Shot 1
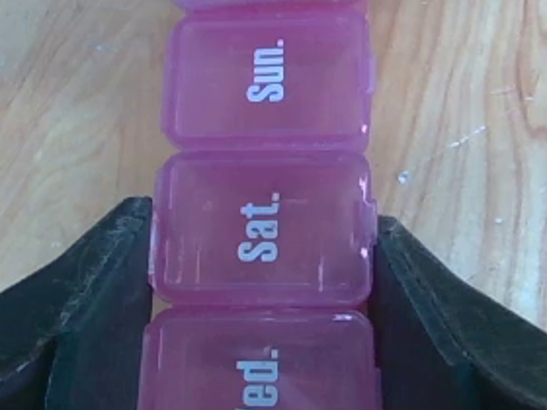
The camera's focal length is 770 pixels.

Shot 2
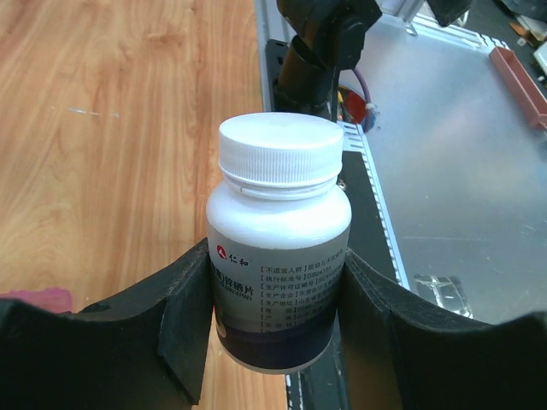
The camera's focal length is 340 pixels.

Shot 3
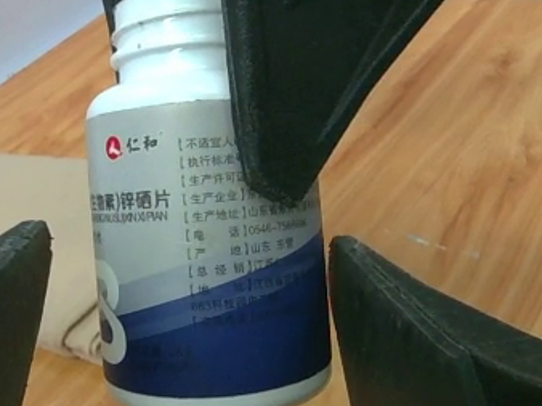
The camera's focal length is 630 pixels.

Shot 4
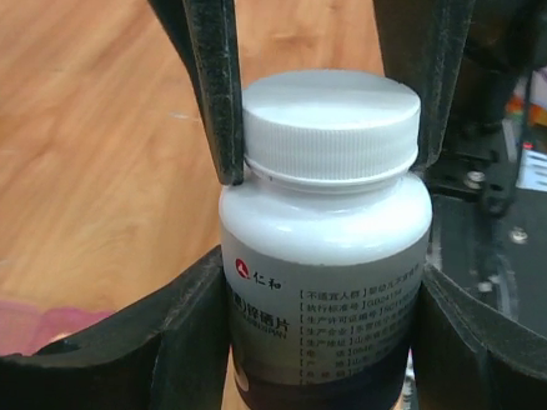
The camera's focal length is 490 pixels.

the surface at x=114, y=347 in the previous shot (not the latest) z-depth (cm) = 12.3
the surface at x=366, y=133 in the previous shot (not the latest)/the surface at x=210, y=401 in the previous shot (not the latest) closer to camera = surface at x=210, y=401 in the previous shot (not the latest)
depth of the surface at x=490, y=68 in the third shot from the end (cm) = 63.3
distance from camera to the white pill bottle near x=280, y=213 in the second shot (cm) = 9.5
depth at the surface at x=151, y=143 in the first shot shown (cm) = 17.1
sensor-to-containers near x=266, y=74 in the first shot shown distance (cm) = 14.2
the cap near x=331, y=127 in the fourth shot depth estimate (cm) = 8.7
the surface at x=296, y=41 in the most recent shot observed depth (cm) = 45.5
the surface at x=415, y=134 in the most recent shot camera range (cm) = 9.6
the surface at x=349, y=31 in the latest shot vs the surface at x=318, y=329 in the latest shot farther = surface at x=349, y=31 in the latest shot
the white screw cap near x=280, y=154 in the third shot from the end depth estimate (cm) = 8.8
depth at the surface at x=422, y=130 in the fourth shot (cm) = 10.6
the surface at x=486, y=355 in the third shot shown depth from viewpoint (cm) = 8.3
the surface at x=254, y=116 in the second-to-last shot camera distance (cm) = 11.0
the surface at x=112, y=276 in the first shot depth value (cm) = 10.6
